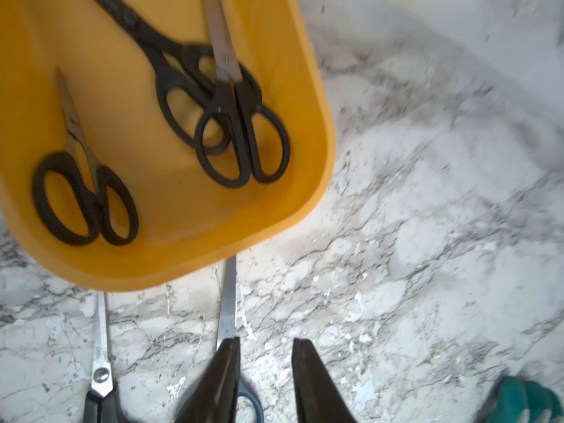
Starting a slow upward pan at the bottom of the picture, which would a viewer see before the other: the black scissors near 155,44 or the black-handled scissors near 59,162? The black-handled scissors
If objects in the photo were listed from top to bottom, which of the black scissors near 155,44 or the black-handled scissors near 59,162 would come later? The black-handled scissors
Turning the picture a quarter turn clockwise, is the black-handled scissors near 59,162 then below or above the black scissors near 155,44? Above
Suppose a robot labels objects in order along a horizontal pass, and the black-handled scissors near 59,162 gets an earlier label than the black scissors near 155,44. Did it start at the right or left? Left
